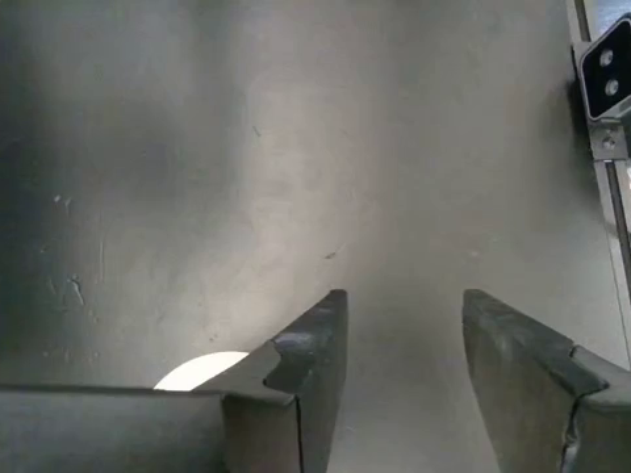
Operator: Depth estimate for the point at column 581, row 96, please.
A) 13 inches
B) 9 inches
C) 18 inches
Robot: B
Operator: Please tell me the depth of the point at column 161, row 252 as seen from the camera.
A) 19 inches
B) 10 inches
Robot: B
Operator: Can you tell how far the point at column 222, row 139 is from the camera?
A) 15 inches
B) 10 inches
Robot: B
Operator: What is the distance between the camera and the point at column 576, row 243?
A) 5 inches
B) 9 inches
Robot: B
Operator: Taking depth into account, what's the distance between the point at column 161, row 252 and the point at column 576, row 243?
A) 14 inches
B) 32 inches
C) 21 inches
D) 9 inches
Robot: D
